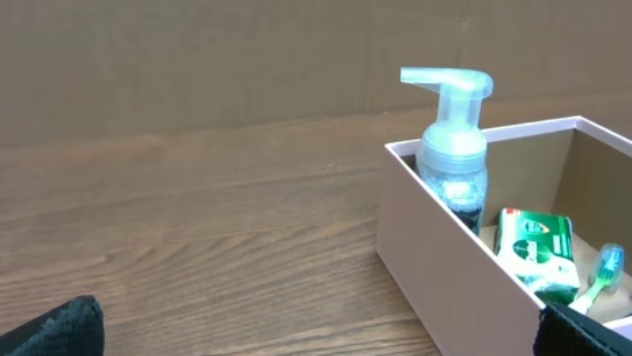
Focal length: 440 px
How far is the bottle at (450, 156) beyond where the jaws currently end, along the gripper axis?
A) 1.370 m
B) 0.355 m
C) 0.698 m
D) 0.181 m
D
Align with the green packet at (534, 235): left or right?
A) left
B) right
B
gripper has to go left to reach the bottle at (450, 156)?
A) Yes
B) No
B
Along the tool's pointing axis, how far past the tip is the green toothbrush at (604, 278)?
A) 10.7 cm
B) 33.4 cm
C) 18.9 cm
C
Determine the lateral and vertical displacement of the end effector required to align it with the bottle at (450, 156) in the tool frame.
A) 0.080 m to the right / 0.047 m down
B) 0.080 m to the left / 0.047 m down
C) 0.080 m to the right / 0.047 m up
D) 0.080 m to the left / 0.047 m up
A
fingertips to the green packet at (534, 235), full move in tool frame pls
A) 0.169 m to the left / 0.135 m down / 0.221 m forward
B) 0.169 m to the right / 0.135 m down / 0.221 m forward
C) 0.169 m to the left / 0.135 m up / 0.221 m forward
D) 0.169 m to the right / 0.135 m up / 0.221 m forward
B
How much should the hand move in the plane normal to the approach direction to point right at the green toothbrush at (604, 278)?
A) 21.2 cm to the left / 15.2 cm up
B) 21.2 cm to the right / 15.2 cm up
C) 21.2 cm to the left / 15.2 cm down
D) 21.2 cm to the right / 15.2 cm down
D
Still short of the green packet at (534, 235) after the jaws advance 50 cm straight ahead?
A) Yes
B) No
B
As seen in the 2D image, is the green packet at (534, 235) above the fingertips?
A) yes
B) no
A
